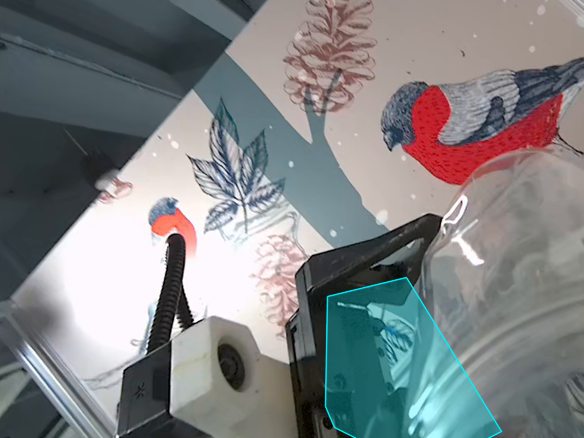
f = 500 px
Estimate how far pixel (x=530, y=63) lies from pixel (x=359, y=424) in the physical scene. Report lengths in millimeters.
665 mm
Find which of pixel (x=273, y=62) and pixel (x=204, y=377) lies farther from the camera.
Pixel (x=273, y=62) is the more distant one.
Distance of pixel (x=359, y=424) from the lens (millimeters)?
That's 261 mm.
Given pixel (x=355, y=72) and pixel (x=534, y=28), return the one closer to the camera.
Pixel (x=534, y=28) sits closer.
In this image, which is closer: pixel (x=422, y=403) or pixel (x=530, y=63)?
Pretty sure it's pixel (x=422, y=403).
